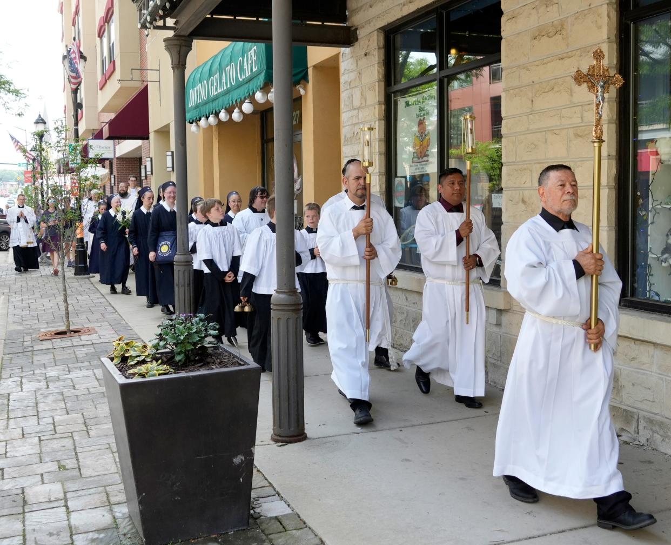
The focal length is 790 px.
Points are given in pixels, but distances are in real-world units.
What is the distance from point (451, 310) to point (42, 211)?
741 centimetres

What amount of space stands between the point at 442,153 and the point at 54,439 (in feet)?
15.4

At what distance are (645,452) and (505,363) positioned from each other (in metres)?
1.79

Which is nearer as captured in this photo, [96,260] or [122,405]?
[122,405]

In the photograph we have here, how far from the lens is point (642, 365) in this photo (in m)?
5.35

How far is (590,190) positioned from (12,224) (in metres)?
17.4

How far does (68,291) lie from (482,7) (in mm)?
11251

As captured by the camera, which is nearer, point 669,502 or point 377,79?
point 669,502

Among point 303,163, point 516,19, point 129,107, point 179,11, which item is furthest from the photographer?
point 129,107

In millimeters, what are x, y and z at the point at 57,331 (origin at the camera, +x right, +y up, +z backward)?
(-3722, -785, -10516)

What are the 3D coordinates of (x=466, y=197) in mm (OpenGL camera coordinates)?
(1168, 667, -7000)

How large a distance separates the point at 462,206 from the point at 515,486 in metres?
3.07

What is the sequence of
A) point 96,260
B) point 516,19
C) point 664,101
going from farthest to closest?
point 96,260
point 516,19
point 664,101

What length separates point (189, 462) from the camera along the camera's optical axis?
13.2 ft

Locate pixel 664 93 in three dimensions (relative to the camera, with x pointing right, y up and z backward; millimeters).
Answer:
(2250, 1224, -5367)

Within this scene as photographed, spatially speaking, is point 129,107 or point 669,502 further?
point 129,107

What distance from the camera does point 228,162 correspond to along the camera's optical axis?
55.9 feet

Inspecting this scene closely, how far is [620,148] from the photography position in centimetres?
561

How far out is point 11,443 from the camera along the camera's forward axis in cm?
577

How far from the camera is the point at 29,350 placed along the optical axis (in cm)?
942

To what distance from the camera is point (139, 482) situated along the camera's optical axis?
3908 mm

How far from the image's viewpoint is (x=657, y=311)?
5.39 metres

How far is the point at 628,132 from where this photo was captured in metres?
5.58
